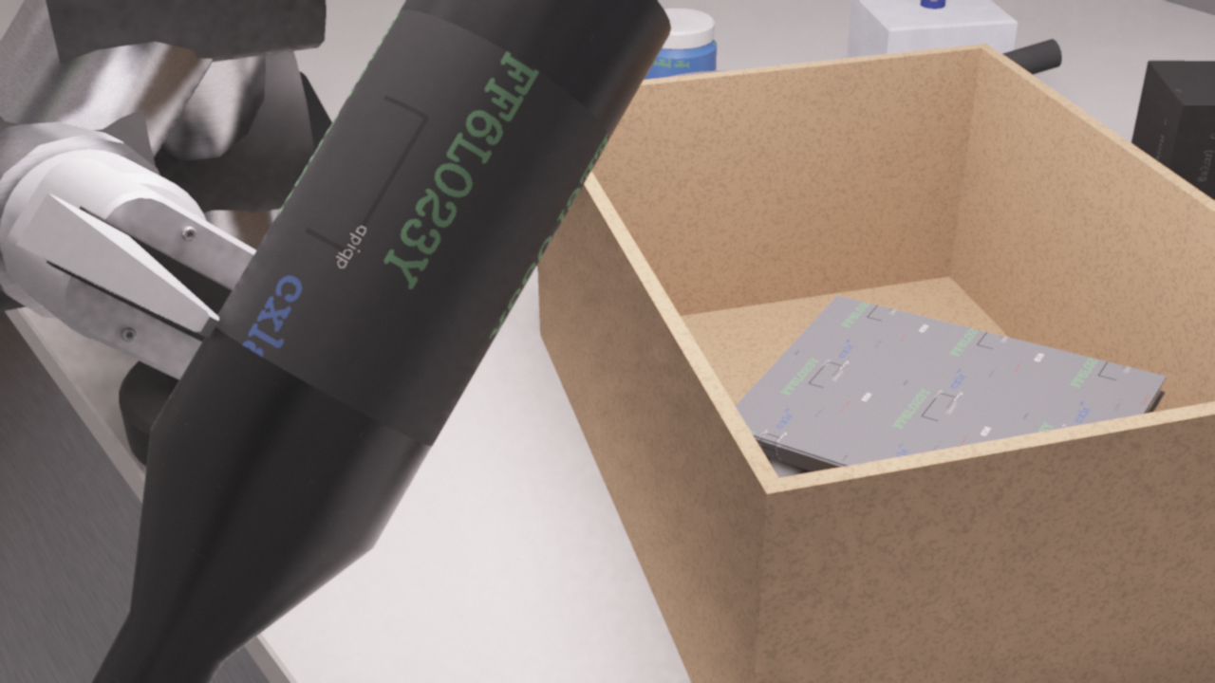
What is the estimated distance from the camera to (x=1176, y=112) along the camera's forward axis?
2.542 feet

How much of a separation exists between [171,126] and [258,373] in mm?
267

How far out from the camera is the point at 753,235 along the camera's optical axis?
3.012 ft

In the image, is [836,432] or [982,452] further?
[836,432]

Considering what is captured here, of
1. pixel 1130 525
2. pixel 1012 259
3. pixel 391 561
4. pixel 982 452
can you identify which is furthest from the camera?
pixel 1012 259

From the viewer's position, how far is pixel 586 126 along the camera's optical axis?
416 mm

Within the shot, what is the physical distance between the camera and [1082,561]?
56.9 centimetres

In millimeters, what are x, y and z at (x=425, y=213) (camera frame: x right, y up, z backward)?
(-52, 36, -396)

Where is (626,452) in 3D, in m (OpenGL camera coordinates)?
(0.010, -0.057, -0.722)

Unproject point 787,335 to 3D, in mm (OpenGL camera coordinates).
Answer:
(118, 4, -914)

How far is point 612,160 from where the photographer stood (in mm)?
863

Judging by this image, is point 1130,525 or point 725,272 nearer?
point 1130,525

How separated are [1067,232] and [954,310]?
0.422 ft

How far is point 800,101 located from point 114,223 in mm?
512

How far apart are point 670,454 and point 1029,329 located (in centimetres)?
35.1

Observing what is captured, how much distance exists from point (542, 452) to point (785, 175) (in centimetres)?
24.7

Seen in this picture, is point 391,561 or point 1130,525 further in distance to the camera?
point 391,561

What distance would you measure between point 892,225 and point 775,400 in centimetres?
27.9

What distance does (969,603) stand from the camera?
0.565 metres

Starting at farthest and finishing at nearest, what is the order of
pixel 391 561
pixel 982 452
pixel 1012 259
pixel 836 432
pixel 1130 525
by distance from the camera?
pixel 1012 259 > pixel 391 561 > pixel 836 432 > pixel 1130 525 > pixel 982 452

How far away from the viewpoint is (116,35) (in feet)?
1.870

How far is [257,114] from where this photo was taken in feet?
2.304

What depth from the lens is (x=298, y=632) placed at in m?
0.688
